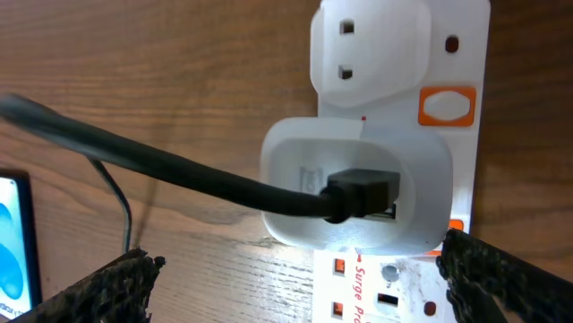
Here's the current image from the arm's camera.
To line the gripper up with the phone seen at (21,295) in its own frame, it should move 26.7 centimetres to the left and 17.5 centimetres down.
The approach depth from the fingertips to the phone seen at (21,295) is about 13.5 centimetres.
